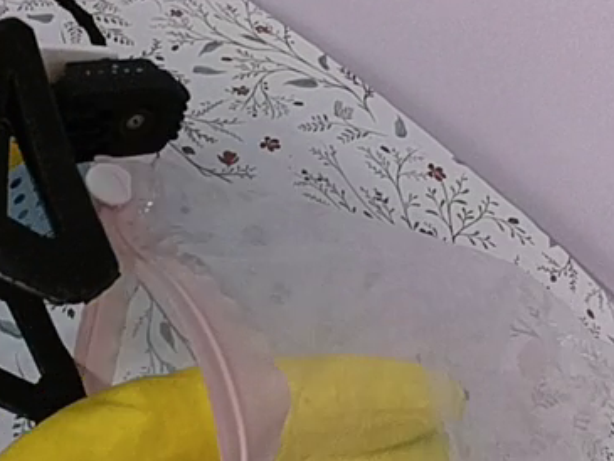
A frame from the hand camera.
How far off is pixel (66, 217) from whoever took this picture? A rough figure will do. Somewhere near 113 millimetres.
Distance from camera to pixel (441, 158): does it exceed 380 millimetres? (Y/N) Y
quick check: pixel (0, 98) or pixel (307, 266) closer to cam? It looks like pixel (0, 98) is nearer.
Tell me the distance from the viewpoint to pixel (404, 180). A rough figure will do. Pixel (404, 180) sits about 476 millimetres away.
